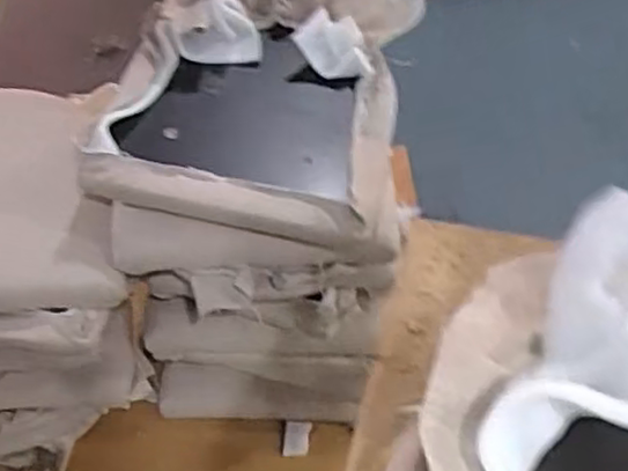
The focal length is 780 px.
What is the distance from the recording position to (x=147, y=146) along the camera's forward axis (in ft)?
4.01

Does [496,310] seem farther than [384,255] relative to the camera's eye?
No

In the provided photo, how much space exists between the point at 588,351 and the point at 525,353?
0.182 ft

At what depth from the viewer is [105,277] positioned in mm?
1201

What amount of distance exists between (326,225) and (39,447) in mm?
777

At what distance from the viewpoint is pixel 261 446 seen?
1.58 metres

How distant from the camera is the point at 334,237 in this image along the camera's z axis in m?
1.14

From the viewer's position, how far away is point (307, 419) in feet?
5.12

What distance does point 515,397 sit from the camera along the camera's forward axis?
49.8 centimetres

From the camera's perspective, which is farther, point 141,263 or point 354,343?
point 354,343

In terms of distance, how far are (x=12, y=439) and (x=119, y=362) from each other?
0.25 metres

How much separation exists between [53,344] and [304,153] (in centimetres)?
49.0

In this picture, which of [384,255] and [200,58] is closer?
[384,255]

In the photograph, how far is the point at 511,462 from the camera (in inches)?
19.59

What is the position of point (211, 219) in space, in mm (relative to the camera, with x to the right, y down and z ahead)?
(-158, -25, 1175)

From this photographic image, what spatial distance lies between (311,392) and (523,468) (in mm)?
1031

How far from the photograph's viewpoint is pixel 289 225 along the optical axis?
1.15m

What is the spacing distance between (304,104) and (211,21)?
0.22 meters

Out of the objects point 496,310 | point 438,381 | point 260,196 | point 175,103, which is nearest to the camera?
point 438,381

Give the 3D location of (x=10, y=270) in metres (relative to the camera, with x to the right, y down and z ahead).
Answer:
(-0.486, 0.055, 1.226)

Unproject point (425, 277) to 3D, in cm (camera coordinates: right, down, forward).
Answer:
(10.2, 3.8, 73.7)

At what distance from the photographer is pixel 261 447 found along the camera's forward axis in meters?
1.58

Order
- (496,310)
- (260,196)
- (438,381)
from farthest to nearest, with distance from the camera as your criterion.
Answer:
(260,196) > (496,310) > (438,381)
